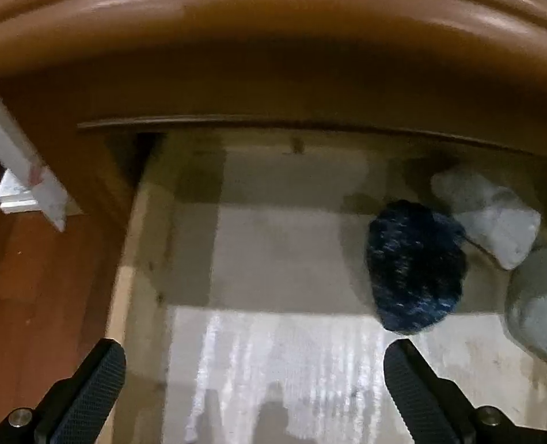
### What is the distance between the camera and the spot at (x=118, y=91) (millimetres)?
121 mm.

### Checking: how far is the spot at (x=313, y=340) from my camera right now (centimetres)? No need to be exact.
23 cm.

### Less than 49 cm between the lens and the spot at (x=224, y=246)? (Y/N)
Y.

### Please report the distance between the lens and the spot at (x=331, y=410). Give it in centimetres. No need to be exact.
21 cm.

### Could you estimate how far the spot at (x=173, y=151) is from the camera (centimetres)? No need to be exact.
24 cm.

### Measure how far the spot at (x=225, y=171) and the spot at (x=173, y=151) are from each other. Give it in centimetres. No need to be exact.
6 cm.

